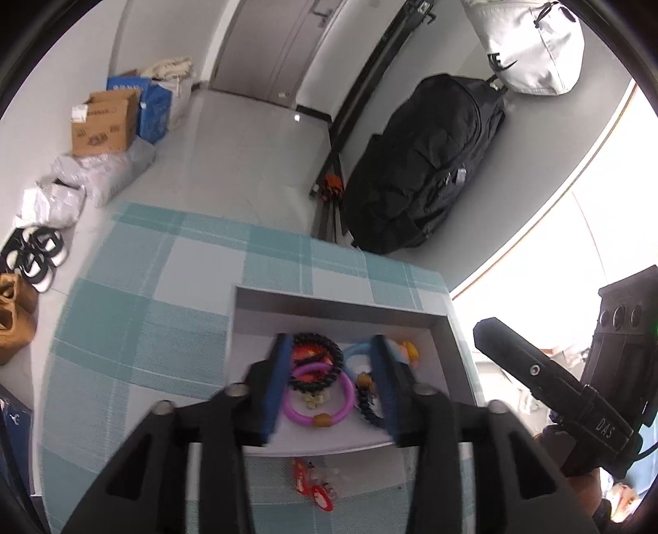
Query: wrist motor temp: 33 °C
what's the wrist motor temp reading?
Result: 33 °C
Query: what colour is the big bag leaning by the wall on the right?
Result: Black
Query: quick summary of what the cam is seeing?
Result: A fisheye view of a gripper over an open box of bands and small trinkets on a checked tablecloth, with bags, cartons and shoes around the room.
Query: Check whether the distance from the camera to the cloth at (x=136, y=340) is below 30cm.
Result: yes
